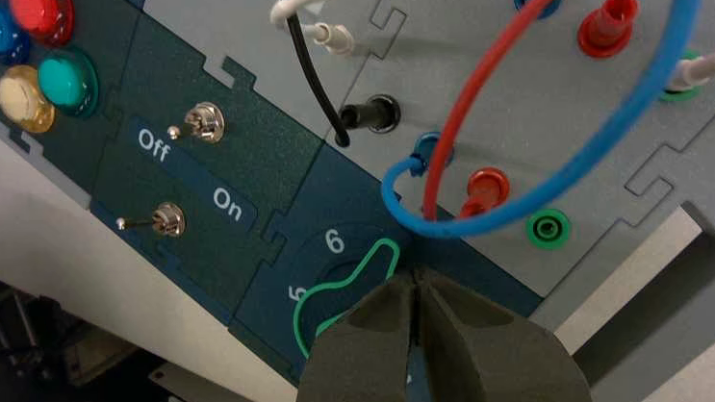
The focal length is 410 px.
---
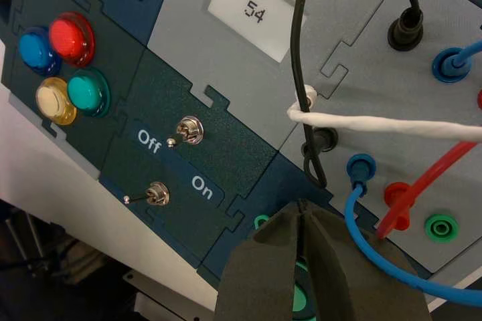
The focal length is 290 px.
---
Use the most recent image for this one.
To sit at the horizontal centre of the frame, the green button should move right.
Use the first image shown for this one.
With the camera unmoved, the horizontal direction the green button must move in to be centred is right.
